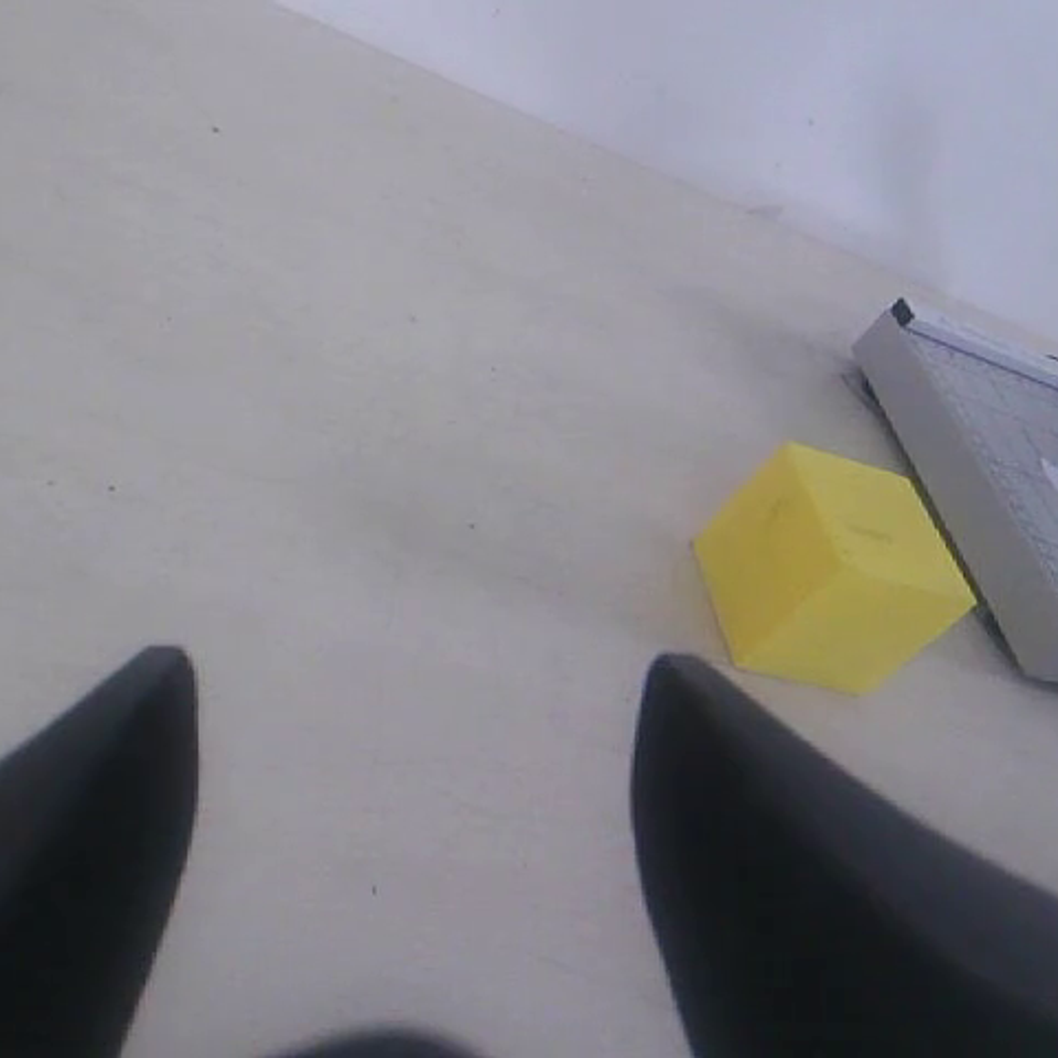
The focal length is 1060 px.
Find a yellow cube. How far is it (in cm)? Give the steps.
Location: (832, 578)
Edge pixels: (748, 480), (899, 667)
Apparent size = √((899 − 748)² + (667 − 480)²) = 240 px
True size ≈ 8.6 cm
Distance = focal length × true size ÷ apparent size = 1060 × 8.6 ÷ 240 = 38.0 cm
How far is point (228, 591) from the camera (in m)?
0.315
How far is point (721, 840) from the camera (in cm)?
9.5
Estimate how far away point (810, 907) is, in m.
0.077
